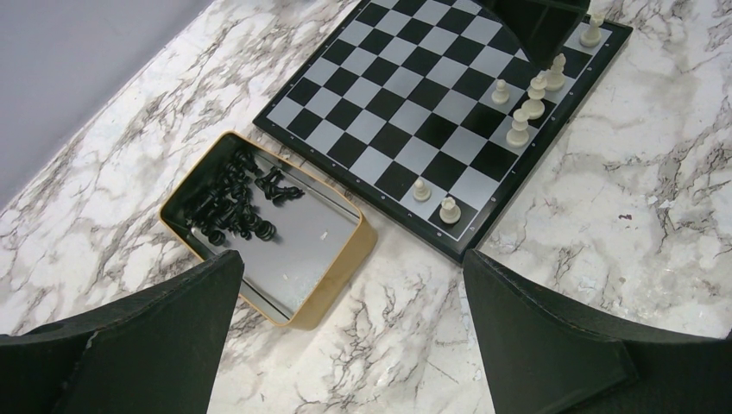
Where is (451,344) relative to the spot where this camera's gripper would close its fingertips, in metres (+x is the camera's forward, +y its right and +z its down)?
(0.153, 0.074, 0.089)

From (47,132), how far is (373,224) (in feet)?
1.614

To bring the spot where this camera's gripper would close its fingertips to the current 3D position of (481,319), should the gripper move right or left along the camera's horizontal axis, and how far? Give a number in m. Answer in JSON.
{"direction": "right", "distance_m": 0.046}

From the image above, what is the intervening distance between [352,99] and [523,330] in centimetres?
34.6

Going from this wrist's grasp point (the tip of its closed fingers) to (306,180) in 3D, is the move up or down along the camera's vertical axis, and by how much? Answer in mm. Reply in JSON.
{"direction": "up", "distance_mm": 50}

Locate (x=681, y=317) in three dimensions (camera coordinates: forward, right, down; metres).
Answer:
(0.270, 0.228, 0.078)

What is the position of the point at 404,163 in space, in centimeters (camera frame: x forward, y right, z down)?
(35.6, 3.3, -4.6)

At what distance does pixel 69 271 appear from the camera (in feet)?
1.426

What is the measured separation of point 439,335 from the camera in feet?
1.008

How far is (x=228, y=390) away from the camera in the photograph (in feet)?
1.095

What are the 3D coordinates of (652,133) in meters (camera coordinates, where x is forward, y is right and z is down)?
(0.325, 0.248, -0.069)

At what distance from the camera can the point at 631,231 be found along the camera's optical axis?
300 mm

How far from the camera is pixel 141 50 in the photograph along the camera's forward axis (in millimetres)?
545

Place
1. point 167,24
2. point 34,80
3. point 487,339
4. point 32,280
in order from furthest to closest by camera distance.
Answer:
1. point 167,24
2. point 34,80
3. point 32,280
4. point 487,339

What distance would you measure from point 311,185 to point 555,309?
32.0 centimetres

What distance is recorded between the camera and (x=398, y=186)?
13.73 inches

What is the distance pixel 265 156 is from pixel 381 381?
247mm

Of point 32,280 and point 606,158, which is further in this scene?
point 32,280

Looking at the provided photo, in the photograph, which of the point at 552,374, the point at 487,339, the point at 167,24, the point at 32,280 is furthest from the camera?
the point at 167,24

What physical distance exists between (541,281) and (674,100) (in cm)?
20.7

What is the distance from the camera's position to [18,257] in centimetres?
46.5

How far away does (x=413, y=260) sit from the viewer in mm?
336

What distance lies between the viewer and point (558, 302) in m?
0.092

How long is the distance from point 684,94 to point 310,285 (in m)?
0.379

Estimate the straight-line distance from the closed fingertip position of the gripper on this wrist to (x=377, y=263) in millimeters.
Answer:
197

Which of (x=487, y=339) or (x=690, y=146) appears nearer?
(x=487, y=339)

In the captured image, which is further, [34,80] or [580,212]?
[34,80]
